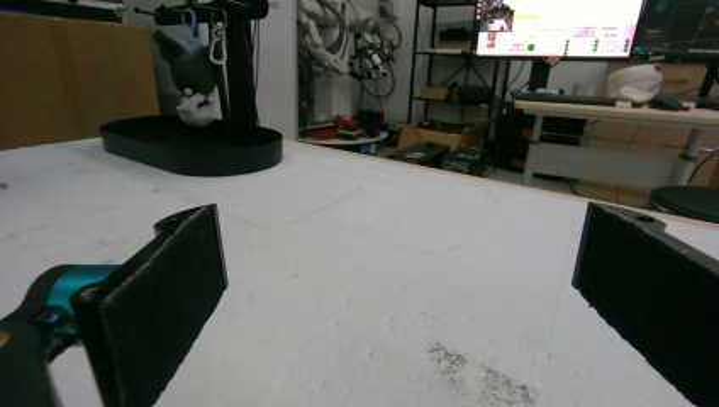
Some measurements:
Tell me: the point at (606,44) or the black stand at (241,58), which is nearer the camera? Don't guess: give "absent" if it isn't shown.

black stand at (241,58)

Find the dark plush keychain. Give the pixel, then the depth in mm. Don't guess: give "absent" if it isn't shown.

(194,77), 512 mm

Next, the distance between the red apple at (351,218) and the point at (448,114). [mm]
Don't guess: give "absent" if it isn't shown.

absent

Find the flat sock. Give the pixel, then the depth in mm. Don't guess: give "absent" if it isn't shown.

absent

